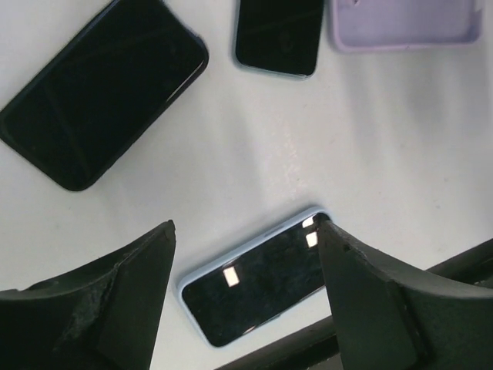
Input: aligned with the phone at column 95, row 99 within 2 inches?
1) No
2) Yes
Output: 1) No
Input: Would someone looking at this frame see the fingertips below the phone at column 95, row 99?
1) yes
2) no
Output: 1) yes
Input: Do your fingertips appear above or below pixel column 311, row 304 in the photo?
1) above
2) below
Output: 1) above
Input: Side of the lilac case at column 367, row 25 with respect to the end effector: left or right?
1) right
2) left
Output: 1) right
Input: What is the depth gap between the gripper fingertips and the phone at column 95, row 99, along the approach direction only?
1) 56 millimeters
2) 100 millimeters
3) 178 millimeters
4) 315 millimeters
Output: 2) 100 millimeters
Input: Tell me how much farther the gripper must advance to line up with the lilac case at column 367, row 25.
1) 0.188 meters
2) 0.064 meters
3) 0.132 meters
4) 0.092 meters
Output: 1) 0.188 meters
